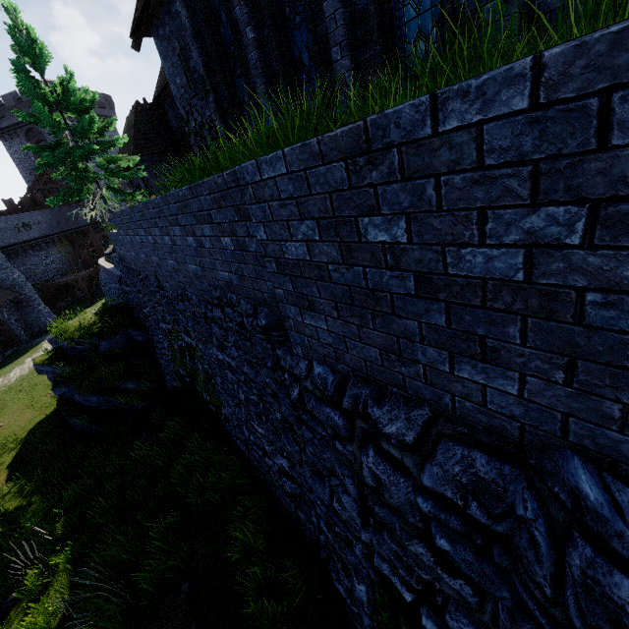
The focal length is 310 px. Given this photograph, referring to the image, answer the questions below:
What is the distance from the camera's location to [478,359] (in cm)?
198

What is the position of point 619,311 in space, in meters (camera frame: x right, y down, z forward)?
(1.30, -0.01, 1.34)

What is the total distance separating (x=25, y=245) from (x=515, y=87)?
43865 mm

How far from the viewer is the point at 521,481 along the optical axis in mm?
1997

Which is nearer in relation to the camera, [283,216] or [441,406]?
[441,406]

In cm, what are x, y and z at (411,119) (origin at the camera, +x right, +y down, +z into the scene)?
(50, -101, 163)

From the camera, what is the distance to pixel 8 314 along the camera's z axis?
27078 mm

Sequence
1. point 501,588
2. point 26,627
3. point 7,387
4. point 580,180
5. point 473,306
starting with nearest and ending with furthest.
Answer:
point 580,180 < point 473,306 < point 501,588 < point 26,627 < point 7,387

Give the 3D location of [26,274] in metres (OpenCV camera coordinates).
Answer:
(-29.41, -4.06, 32.06)

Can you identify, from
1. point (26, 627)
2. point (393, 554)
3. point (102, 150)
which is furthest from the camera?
point (102, 150)

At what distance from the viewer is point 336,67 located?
6512 millimetres

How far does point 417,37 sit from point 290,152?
525cm

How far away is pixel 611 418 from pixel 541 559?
95 cm

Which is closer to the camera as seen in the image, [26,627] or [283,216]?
[283,216]

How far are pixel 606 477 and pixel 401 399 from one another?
1.34 metres

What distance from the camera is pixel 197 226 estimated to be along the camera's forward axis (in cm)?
495

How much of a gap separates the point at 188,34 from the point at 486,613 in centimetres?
1430

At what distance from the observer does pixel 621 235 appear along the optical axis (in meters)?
1.23

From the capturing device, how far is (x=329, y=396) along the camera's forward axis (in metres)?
3.46

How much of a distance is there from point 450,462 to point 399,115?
91.7 inches

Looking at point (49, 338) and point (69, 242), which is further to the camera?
point (69, 242)

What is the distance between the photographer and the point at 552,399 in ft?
5.69

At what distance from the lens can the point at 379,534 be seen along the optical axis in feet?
11.4
